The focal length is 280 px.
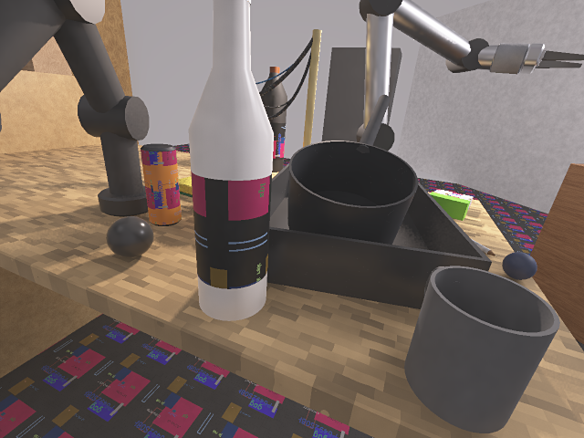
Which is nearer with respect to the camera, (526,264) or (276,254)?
(276,254)

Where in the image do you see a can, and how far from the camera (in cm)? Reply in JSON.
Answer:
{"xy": [161, 183], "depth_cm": 46.1}

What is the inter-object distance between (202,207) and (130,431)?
3.361ft

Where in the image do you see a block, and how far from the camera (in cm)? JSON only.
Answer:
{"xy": [453, 205], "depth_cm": 63.5}

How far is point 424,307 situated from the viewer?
0.226m

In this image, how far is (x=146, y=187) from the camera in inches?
18.44

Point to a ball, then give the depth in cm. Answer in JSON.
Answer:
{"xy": [519, 265], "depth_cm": 39.6}

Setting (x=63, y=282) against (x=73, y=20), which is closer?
(x=63, y=282)

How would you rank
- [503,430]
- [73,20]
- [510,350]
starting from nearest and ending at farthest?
[510,350] → [503,430] → [73,20]

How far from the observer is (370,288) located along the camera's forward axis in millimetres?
337

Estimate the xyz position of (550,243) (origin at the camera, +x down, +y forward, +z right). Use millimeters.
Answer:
(128, 1500, 1368)

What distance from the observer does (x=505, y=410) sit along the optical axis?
0.200m

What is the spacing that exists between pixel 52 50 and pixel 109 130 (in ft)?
3.344

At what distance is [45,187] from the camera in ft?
2.080

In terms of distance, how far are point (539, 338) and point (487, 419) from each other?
7.5 centimetres

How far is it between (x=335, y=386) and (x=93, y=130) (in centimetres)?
52.9

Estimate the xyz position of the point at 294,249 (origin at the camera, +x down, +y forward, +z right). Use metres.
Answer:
(0.036, 0.338, 0.003)

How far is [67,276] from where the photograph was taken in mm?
343

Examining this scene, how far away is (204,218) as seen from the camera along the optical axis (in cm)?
25.7

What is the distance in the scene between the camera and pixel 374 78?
68.6 centimetres
